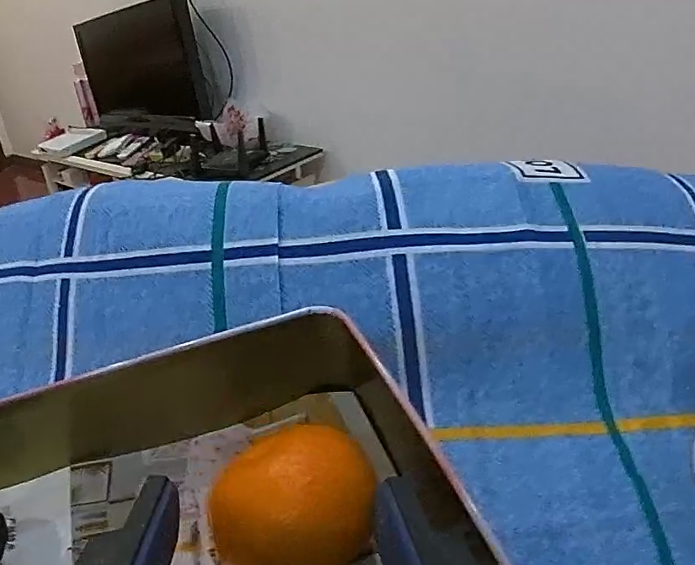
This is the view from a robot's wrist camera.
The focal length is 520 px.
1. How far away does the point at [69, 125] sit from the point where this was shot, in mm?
2616mm.
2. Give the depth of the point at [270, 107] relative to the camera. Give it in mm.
1574mm.
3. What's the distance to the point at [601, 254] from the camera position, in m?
0.203m.
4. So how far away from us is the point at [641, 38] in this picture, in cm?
81.6cm.
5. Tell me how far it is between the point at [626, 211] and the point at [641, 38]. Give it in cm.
88.6cm.
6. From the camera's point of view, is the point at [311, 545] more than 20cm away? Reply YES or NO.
NO.
